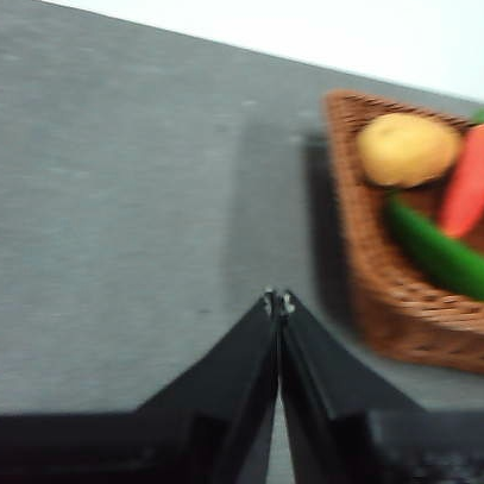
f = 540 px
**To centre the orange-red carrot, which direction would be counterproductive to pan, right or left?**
Left.

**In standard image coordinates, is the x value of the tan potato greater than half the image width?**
Yes.

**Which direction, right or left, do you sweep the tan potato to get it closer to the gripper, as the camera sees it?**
Left.

